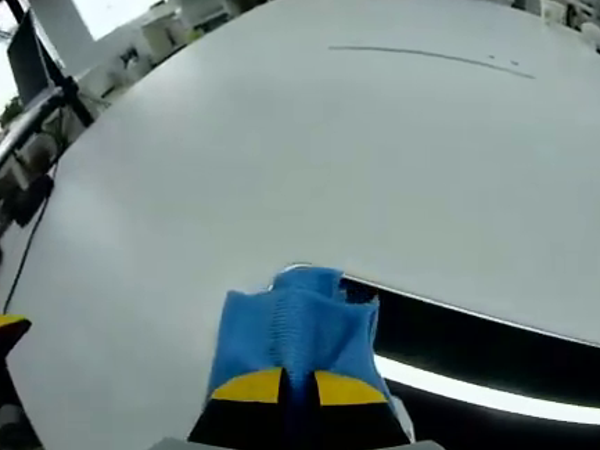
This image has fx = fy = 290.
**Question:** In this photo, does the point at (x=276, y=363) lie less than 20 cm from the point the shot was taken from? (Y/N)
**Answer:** Y.

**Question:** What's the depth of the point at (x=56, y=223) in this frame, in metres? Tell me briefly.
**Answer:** The estimated depth of the point at (x=56, y=223) from the camera is 0.282 m.

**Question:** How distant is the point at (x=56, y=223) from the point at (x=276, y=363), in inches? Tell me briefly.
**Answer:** The real-world distance between the point at (x=276, y=363) and the point at (x=56, y=223) is approximately 14.1 in.

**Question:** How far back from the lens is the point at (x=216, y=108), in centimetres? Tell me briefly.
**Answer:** From the lens, the point at (x=216, y=108) is about 32.3 cm away.

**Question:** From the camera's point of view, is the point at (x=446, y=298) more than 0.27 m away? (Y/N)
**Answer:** N.

